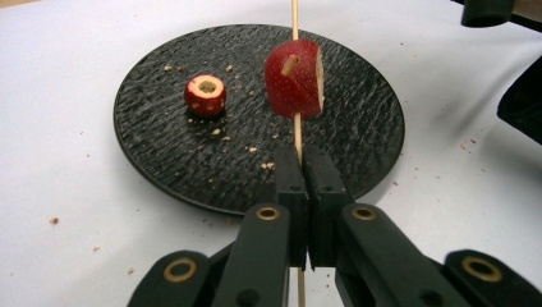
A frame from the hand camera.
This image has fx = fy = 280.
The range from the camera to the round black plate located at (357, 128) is 0.203 meters.
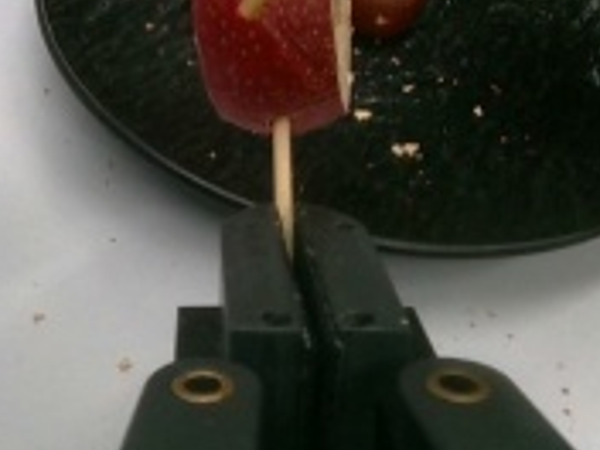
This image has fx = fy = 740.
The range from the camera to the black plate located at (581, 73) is 0.240 meters.
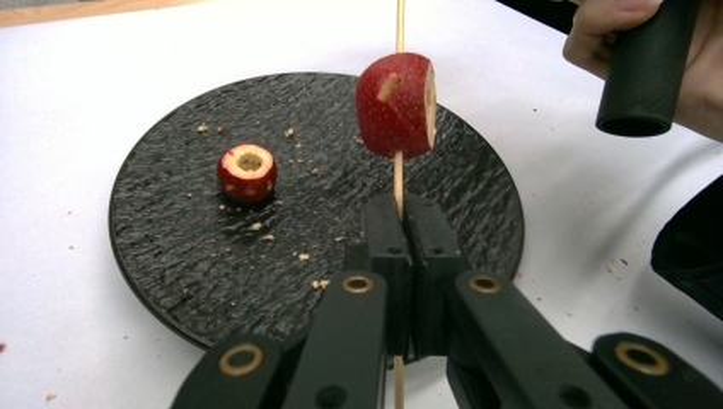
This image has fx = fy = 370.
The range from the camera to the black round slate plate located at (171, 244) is 0.163 meters.
